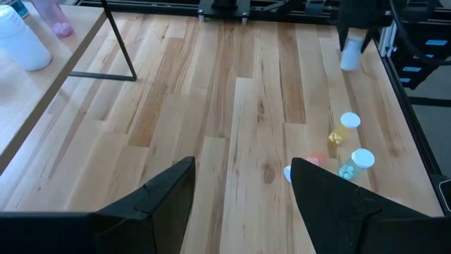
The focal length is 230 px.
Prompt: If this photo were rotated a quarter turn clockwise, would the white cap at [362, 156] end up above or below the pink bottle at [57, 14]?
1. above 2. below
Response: 2

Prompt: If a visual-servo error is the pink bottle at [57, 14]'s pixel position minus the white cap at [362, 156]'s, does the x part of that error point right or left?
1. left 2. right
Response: 1

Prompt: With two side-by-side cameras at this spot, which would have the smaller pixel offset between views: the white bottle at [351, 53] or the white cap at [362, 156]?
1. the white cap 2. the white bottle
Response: 2

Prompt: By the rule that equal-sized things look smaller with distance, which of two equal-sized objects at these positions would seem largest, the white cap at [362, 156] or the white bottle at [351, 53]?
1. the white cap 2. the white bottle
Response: 1

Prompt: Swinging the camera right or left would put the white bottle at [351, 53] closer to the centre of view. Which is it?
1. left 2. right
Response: 2

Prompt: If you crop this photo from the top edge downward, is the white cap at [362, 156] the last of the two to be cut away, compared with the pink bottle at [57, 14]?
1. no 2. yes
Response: 2

